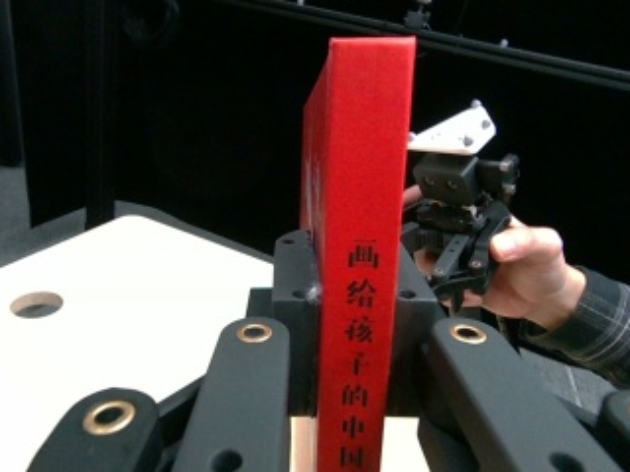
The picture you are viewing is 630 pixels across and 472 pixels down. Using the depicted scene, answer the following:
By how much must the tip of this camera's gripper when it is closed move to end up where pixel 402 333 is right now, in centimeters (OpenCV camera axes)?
(1.1, 1.2, -3.3)

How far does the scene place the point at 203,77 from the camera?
4.924 feet

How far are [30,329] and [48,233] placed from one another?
164.6 cm

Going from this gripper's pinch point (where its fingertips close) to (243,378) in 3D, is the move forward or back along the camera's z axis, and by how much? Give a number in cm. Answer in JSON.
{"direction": "back", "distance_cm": 5.2}

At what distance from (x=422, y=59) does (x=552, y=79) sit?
327 millimetres

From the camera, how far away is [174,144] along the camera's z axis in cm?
163.3

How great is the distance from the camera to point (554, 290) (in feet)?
1.078

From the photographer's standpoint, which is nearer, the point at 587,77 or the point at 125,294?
the point at 125,294

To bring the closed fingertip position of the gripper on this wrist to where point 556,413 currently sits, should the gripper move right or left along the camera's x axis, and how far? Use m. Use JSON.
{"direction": "right", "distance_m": 0.025}

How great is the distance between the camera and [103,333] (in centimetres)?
42.4

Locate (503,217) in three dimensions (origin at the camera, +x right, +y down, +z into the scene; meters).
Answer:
(0.126, -0.013, 0.292)

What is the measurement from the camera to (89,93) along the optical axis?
4.915 ft

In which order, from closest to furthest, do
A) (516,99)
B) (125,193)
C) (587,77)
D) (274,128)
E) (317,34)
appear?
(587,77), (516,99), (317,34), (274,128), (125,193)

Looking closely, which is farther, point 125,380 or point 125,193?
point 125,193

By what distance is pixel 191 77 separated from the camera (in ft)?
4.962

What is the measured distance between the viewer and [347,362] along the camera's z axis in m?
0.072

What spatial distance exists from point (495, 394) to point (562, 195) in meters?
1.303

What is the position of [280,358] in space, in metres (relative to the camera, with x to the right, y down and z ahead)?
(-0.005, 0.019, 0.066)

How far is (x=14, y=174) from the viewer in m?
2.268

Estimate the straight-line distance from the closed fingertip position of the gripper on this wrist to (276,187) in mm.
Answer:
1477

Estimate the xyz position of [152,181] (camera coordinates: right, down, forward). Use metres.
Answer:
(-0.670, -0.223, 1.725)

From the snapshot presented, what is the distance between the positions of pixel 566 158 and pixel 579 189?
95mm

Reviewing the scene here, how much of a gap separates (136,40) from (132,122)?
1.002ft

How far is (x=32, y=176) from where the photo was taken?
1417mm

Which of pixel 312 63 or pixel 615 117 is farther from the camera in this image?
pixel 312 63

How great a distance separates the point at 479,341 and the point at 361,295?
2.2 cm

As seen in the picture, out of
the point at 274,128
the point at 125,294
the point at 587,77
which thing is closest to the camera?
the point at 125,294
